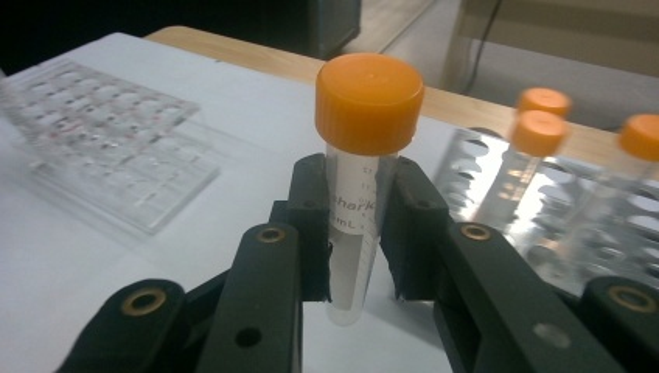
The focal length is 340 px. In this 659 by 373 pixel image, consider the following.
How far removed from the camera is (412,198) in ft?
0.253

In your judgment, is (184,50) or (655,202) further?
(184,50)

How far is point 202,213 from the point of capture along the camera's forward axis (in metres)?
0.273

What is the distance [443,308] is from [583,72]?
237.8 cm

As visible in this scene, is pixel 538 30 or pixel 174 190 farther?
pixel 538 30

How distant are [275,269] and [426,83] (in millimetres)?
1871

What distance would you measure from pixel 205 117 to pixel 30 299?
217mm

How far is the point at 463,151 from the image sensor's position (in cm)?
21.7

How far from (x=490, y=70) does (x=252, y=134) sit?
1.912 metres

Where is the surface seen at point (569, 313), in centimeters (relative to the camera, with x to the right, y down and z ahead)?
(3.7, 2.0, 5.2)

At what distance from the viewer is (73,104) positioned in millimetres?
258

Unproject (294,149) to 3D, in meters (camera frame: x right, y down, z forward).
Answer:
(-0.034, -0.035, 0.329)

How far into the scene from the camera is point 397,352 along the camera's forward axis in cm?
20.1

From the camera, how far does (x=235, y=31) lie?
140.9cm

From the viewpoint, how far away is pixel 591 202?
17.3 cm

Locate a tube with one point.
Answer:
(358, 210)

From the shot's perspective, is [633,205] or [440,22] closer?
[633,205]

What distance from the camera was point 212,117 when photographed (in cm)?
36.6
